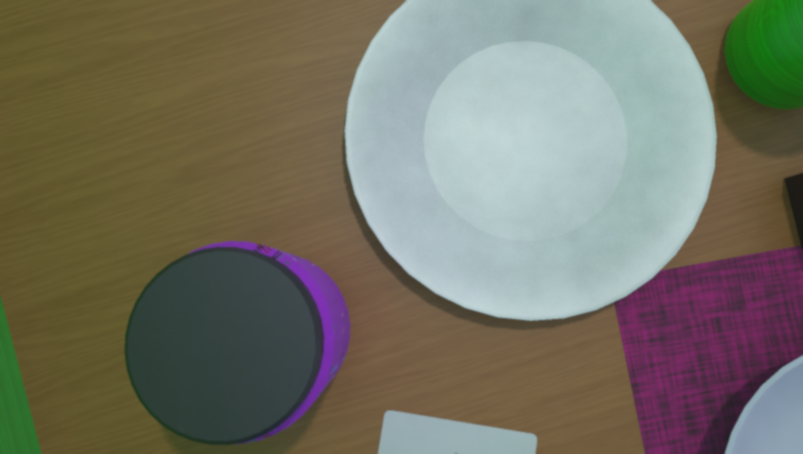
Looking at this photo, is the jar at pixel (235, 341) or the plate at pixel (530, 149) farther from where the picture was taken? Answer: The plate
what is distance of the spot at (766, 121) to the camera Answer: 16.0in
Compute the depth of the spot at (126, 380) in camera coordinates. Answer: 15.5in
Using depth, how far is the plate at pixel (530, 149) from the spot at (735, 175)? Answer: 4.7in
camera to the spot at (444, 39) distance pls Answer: 15.8in
